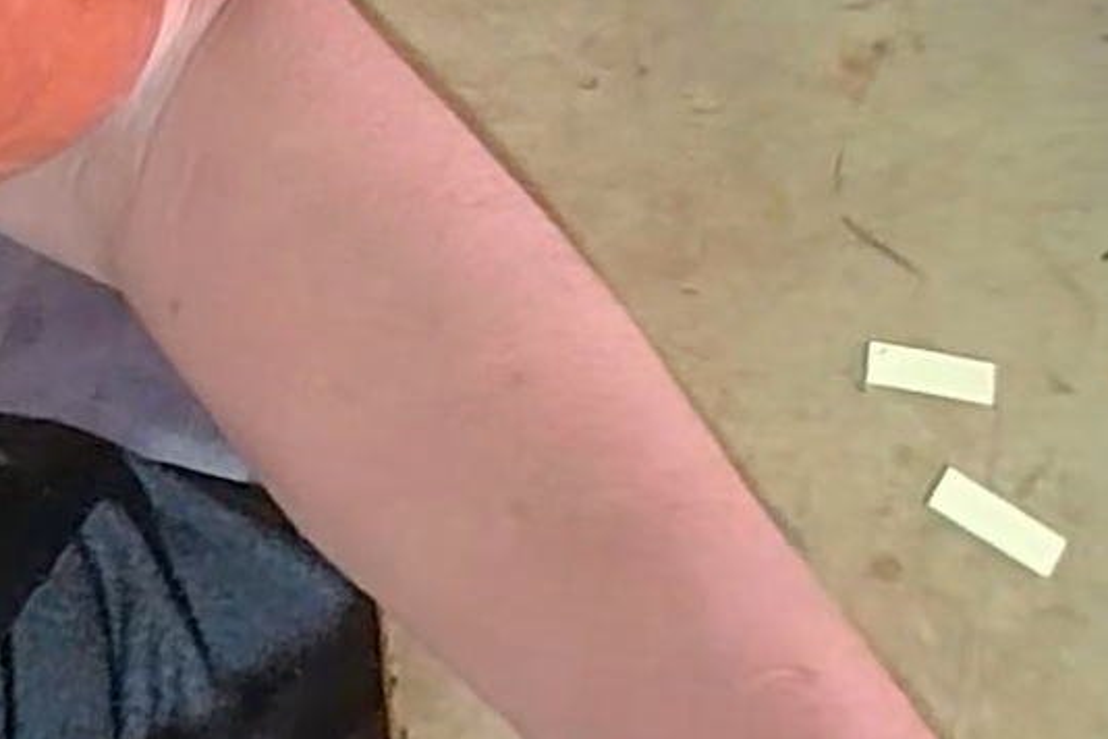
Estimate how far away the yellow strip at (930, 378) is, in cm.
30.9
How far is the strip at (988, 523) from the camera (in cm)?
29.7
